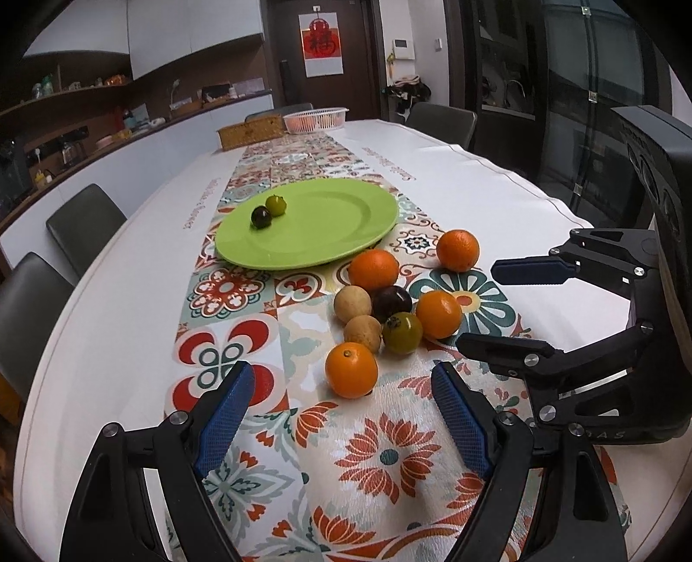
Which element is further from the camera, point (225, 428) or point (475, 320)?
point (475, 320)

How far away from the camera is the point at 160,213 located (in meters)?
0.463

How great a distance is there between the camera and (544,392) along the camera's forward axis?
82mm

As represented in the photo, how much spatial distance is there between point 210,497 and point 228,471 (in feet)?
0.075

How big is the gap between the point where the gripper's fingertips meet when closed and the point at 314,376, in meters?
0.050

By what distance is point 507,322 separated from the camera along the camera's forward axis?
0.185 meters

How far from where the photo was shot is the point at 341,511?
0.106 meters

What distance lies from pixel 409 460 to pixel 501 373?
69 millimetres

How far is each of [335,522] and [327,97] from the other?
8.593 feet

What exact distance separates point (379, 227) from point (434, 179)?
0.232 metres

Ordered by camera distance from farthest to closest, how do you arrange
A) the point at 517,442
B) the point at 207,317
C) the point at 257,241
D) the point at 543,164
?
the point at 543,164, the point at 257,241, the point at 207,317, the point at 517,442

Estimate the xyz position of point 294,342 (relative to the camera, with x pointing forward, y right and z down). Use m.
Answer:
(0.193, -0.036, 0.036)

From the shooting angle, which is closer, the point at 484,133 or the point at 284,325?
the point at 284,325

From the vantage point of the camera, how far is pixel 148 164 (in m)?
1.228

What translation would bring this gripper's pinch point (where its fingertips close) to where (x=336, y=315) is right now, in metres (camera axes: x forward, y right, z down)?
(0.064, -0.004, -0.019)

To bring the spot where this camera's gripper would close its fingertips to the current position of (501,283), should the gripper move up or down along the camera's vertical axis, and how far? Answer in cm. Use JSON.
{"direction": "up", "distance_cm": 4.2}

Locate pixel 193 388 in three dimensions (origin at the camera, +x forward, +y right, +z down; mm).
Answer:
(168, -112, 71)

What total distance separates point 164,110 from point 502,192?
2435mm

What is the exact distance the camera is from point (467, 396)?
3.26 inches

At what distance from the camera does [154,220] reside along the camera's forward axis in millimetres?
439

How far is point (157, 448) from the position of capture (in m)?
0.054

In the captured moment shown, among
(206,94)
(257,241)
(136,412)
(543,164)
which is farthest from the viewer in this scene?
(206,94)

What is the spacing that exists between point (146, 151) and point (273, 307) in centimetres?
183.2

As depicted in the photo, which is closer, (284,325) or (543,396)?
(543,396)

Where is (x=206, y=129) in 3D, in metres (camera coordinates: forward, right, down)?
(1.481, -1.001, -1.200)

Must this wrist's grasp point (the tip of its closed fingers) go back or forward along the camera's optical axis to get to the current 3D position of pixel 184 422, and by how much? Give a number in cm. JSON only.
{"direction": "back", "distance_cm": 6.3}

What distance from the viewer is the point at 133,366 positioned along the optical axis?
0.599 ft
